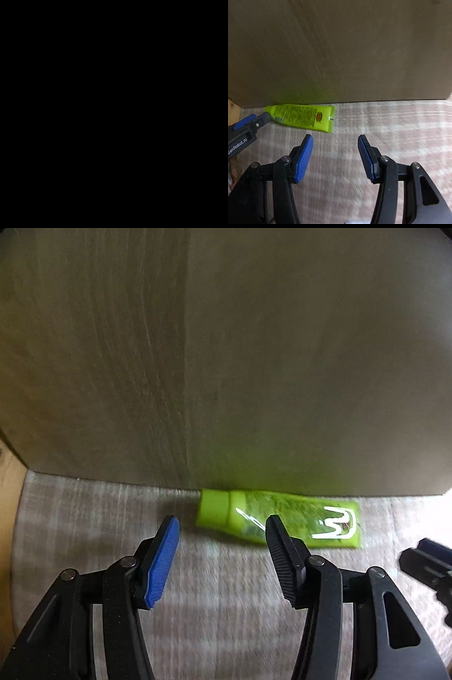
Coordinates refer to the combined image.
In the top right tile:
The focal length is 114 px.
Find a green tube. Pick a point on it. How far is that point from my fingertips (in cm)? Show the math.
Where the fingertips would meet: at (335, 137), depth ≈ 12.9 cm
Green tube: at (301, 117), depth ≈ 19.0 cm
Forward = object depth − fingertip depth = 19.0 − 12.9 = 6.1 cm
Right of the fingertips ≈ -5.8 cm
Down from the fingertips ≈ -1.7 cm
Distance = √(forward² + right² + down²) = √(6.1² + (-5.8)² + (-1.7)²) = 8.6 cm
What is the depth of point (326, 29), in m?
0.089
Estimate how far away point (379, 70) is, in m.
0.126
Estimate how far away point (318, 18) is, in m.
0.078
